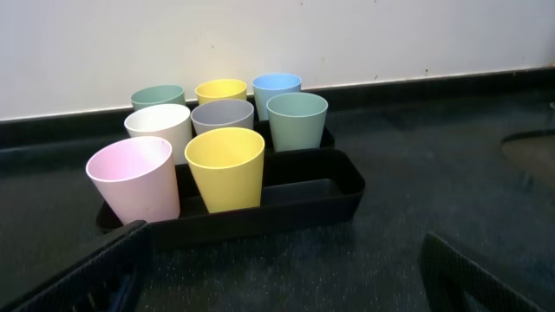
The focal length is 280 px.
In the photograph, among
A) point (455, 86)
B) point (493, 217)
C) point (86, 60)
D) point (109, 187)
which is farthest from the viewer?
point (455, 86)

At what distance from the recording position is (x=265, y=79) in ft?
1.400

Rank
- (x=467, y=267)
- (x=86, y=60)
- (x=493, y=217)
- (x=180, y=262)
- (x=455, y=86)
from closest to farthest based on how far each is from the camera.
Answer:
(x=467, y=267) → (x=180, y=262) → (x=493, y=217) → (x=86, y=60) → (x=455, y=86)

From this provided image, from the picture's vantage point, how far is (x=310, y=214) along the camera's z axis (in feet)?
0.910

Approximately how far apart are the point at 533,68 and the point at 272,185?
589 mm

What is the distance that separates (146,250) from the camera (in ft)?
0.338

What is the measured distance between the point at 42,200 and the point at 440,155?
52.3cm

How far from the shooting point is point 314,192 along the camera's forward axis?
0.333m

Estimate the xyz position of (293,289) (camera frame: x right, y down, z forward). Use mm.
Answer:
(19, 112, 235)

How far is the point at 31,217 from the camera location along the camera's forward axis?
1.062ft

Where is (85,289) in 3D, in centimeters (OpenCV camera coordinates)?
(-5.0, 3.5, 7.4)

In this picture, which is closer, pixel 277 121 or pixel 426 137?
pixel 277 121

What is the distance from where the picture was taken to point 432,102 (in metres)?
0.530

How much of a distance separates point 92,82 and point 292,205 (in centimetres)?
38.4

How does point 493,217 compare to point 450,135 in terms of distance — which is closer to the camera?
point 493,217

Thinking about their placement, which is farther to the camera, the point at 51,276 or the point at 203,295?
the point at 203,295

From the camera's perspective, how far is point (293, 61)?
45.7 cm

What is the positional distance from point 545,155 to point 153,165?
505 mm

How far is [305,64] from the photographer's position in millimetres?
462

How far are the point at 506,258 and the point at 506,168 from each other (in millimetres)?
161

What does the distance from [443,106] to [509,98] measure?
0.470 ft

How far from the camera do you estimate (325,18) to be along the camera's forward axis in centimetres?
42.9

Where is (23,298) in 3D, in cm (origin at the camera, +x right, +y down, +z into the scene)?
(-5.6, 3.2, 6.3)
